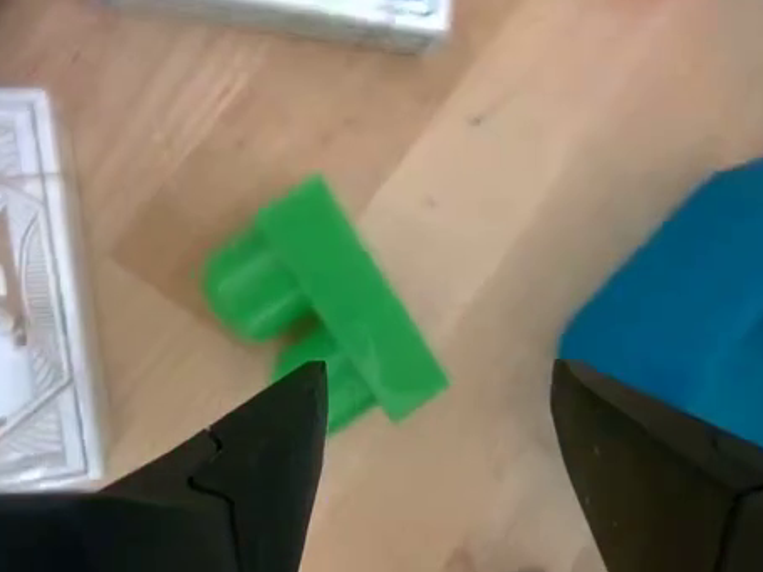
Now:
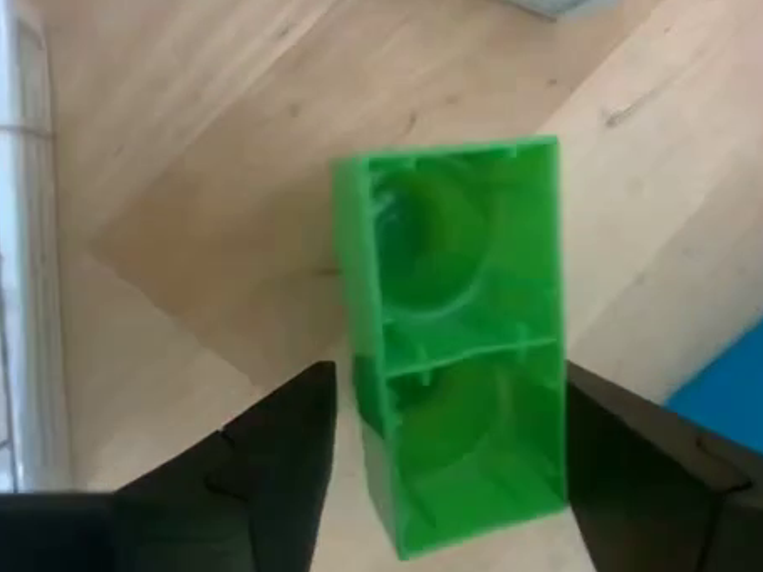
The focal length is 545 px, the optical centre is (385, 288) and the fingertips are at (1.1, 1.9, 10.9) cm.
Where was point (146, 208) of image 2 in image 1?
[145, 225]
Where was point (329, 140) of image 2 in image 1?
[268, 162]
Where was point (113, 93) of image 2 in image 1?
[112, 149]
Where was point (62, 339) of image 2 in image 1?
[98, 322]
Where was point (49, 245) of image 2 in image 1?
[83, 255]
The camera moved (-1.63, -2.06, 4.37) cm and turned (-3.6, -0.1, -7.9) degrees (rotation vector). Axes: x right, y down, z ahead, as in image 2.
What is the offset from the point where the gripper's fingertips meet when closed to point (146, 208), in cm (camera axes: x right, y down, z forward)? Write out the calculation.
Same point in image 1: (145, 225)
Lens distortion: small
Without the rotation = (145, 225) rotated by (3.6, 0.1, 7.9) degrees = (157, 157)
Parallax in y = 157 - 208 = -51 px
Pixels from centre = 157 - 288 = -131 px
Depth = (focal length * move down - pixels from centre * move ahead) / parallax = (545 * (-2.06) - (-131) * 4.37) / (-51) = (-1122.7 - (-572.47)) / (-51) = -550.23 / (-51) = 10.8 cm
Right of the camera = (x - centre x) * depth / focal length = (146 - 385) * 10.8 / 545 = -4.7 cm
Down from the camera = (y - centre y) * depth / focal length = (208 - 288) * 10.8 / 545 = -1.6 cm
From the fingertips = (right, down, depth) - fingertips = (-4.7, -1.6, 10.8) - (1.1, 1.9, 10.9) = (-5.8, -3.5, -0.1) cm
Would the fingertips close on that exact spot? no
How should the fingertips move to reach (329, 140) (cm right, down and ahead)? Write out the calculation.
Same point in image 1: (268, 162)
Lens distortion: small
Without the rotation = (268, 162) rotated by (3.6, 0.1, 7.9) degrees = (288, 110)
Parallax in x = 288 - 329 = -41 px
Pixels from centre = 288 - 385 = -97 px
Depth = (focal length * move right - pixels from centre * move ahead) / parallax = (545 * (-1.63) - (-97) * 4.37) / (-41) = (-888.35 - (-423.89)) / (-41) = -464.46 / (-41) = 11.3 cm
Right of the camera = (x - centre x) * depth / focal length = (329 - 385) * 11.3 / 545 = -1.2 cm
Down from the camera = (y - centre y) * depth / focal length = (140 - 288) * 11.3 / 545 = -3.1 cm
From the fingertips = (right, down, depth) - fingertips = (-1.2, -3.1, 11.3) - (1.1, 1.9, 10.9) = (-2.3, -5.0, 0.4) cm
Would the fingertips close on that exact spot? no
